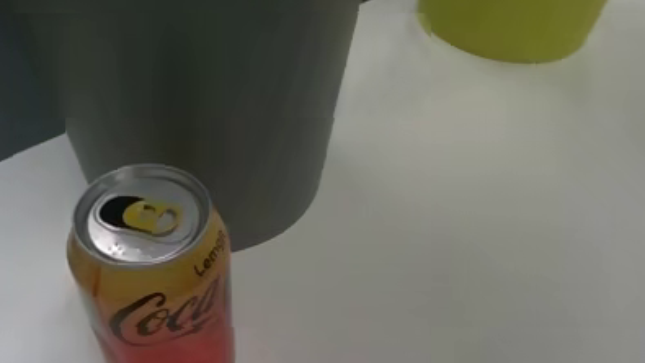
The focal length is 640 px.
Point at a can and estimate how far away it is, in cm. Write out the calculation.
Pixel: (152, 267)
Endpoints: (89, 314), (229, 261)
Span in the image = √((229 − 89)² + (314 − 261)²) = 150 px
True span ≈ 6.0 cm
Distance from the camera = focal length × true span ÷ span in the image = 640 × 6.0 ÷ 150 = 25.6 cm
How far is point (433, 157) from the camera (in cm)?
46.7
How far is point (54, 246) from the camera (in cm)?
39.7
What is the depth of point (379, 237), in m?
0.41
